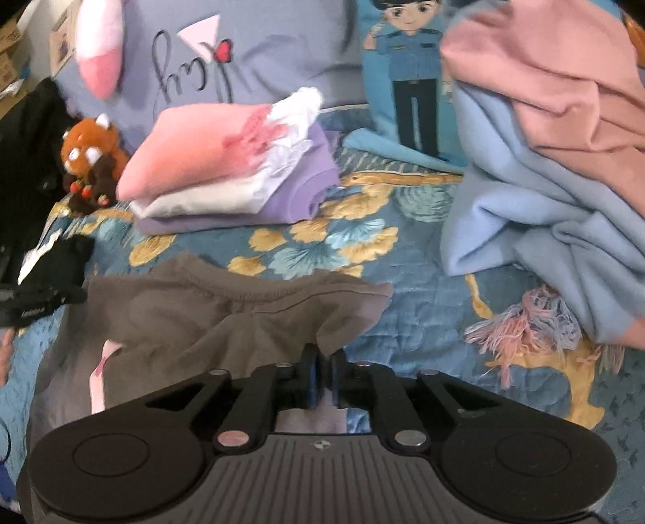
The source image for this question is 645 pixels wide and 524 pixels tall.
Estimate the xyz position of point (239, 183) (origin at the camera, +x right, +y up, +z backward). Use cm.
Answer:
(-7.4, 8.4, -24.3)

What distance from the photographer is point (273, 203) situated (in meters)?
0.271

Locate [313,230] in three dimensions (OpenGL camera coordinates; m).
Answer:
(-0.010, 0.046, -0.276)

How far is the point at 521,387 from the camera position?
0.147 m

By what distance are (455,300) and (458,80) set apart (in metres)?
0.202

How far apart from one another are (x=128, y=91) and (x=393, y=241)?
697mm

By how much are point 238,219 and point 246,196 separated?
0.054m

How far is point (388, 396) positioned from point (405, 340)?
124 mm

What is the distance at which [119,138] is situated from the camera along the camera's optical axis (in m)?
0.539

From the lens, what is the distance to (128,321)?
248mm

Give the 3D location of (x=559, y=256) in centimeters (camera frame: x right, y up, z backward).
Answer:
(16.4, 1.7, -16.1)

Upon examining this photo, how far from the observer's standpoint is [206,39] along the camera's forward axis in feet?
1.254

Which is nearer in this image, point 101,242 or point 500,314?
point 500,314

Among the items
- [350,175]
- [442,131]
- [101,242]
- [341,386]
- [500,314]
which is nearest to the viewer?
[341,386]

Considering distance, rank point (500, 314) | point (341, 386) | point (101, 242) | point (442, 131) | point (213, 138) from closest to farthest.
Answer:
1. point (341, 386)
2. point (500, 314)
3. point (213, 138)
4. point (442, 131)
5. point (101, 242)

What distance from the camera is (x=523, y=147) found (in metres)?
0.206

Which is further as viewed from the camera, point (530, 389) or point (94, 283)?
point (94, 283)

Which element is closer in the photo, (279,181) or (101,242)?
(279,181)

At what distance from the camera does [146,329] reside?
23.3cm

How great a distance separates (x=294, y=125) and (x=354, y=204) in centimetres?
12.6

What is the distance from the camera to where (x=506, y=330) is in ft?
0.558

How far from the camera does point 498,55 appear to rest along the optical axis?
17.7cm

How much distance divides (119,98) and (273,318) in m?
0.726
